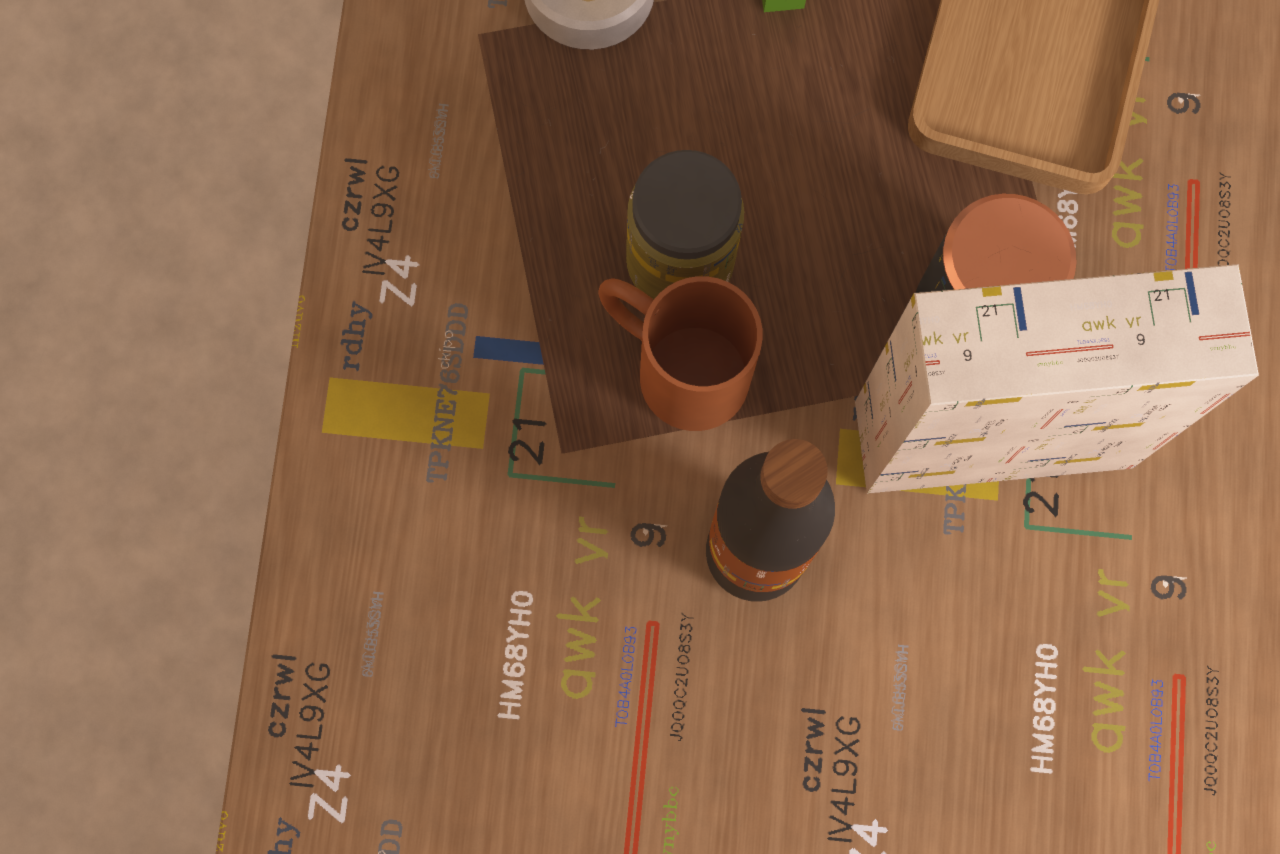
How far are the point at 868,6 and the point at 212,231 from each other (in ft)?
3.409

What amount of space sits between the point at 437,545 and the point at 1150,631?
1.387ft

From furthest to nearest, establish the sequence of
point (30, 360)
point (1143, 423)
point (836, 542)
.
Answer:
point (30, 360) > point (836, 542) > point (1143, 423)

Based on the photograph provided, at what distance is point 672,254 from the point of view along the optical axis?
1.001 meters

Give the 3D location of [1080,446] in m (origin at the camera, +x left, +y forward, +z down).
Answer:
(-0.244, 0.996, 0.011)

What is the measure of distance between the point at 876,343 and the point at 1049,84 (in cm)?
20.4

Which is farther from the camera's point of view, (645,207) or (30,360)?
(30,360)

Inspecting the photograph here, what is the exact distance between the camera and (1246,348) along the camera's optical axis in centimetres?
87.0

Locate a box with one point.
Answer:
(1051, 376)

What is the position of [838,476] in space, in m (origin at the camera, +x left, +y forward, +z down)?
(-0.119, 1.074, 0.030)

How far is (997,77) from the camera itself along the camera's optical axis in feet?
3.714

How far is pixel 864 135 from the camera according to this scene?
1125 millimetres

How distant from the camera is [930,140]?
3.627 feet

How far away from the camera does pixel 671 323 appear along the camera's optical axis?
3.500 ft

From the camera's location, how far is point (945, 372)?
864 mm

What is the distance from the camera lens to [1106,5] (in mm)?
1145

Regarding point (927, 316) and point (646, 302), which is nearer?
point (927, 316)

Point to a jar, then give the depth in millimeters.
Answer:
(683, 221), 997 millimeters

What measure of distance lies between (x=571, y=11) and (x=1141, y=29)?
1.172ft
